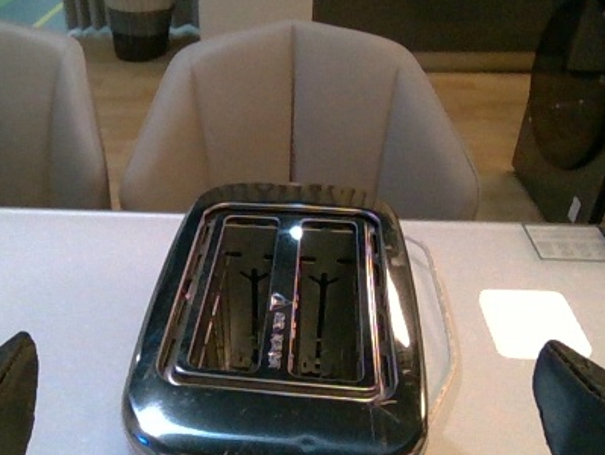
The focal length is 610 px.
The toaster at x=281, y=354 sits 319 mm from the camera.
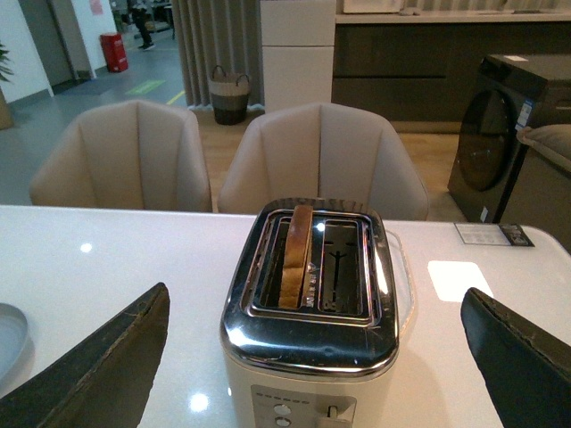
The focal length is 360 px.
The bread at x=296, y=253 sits 338 mm from the camera.
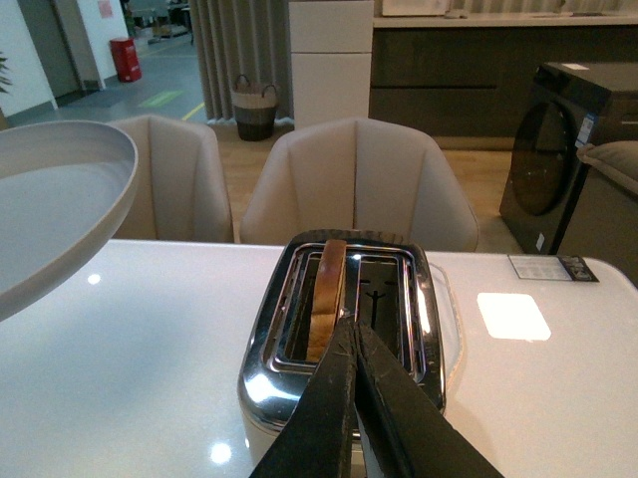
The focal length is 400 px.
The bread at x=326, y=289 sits 327 mm from the camera.
